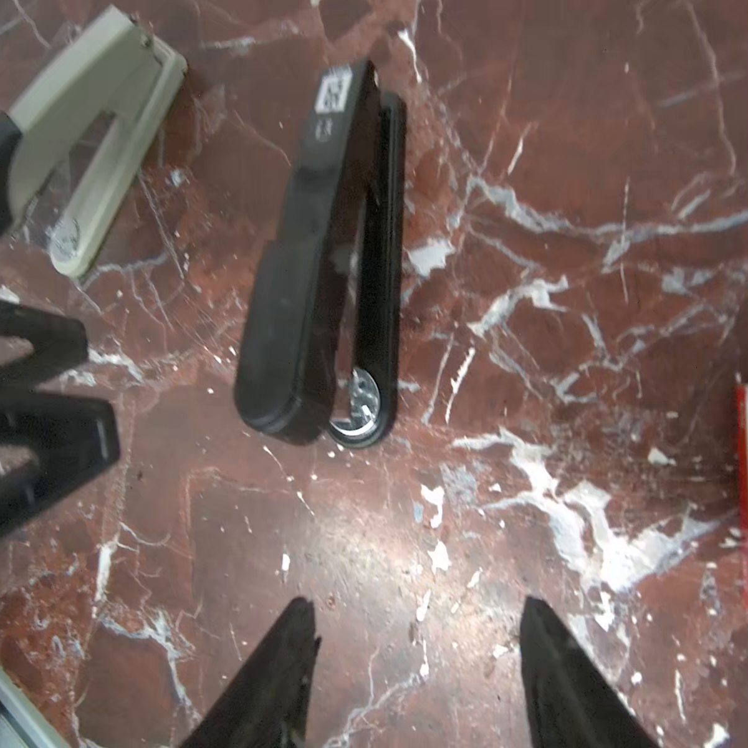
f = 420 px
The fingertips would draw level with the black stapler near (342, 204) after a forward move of 0.104 m.
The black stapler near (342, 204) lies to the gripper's left.
